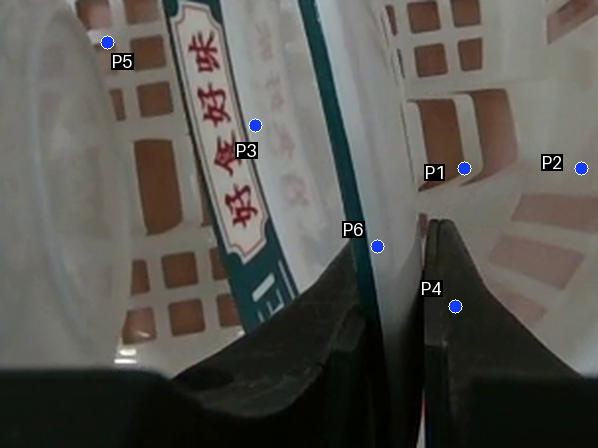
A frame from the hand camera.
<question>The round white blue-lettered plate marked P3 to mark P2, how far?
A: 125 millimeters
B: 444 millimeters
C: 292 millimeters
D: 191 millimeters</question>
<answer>A</answer>
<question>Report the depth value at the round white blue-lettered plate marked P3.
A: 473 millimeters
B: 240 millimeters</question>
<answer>B</answer>
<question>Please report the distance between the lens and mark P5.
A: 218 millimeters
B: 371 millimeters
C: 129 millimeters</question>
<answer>B</answer>
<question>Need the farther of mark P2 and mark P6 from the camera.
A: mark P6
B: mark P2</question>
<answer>B</answer>
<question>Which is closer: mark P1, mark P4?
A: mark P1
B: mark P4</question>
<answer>B</answer>
